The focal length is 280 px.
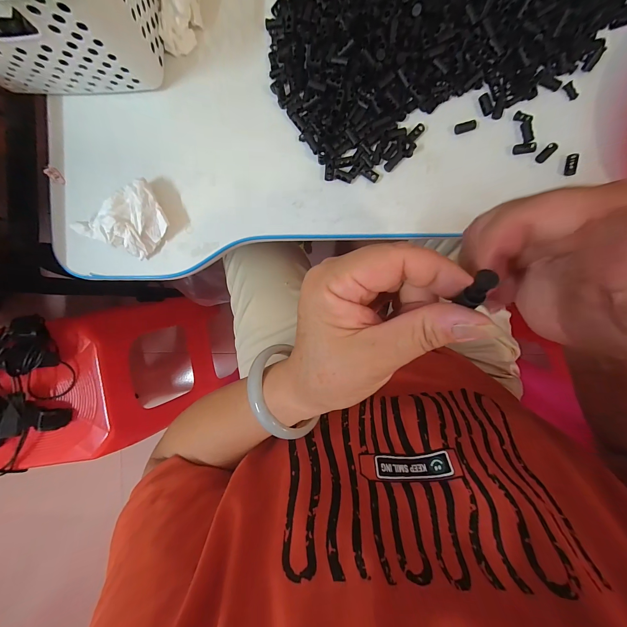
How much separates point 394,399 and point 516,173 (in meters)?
0.257

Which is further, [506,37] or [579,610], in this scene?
[506,37]

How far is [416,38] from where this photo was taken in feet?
0.878

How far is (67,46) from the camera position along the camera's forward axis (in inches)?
9.19

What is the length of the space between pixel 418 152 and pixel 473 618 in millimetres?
354

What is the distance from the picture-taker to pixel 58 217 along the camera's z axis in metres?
0.303

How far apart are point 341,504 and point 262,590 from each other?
64mm

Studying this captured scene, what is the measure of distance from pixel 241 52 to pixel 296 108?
84 millimetres

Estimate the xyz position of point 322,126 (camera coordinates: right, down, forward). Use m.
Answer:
(0.009, -0.186, 0.280)

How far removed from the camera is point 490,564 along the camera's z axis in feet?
0.547

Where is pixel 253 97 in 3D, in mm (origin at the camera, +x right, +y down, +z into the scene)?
(-63, -224, 290)

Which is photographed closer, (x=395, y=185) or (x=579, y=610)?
(x=579, y=610)

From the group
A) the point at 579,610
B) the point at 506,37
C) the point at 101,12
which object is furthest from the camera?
the point at 506,37

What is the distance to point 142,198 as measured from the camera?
27.2 cm

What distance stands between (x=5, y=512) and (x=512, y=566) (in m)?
2.805

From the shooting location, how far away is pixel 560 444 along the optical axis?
230 mm

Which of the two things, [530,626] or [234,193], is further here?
[234,193]

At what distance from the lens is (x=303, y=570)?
6.40 inches

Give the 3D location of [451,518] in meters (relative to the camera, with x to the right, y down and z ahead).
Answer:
(0.092, 0.137, 0.188)

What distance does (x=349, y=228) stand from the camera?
28.9 cm

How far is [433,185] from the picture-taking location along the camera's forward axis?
11.29 inches

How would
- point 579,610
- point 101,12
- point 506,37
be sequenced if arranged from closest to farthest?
1. point 579,610
2. point 101,12
3. point 506,37

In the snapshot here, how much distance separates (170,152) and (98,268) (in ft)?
0.489
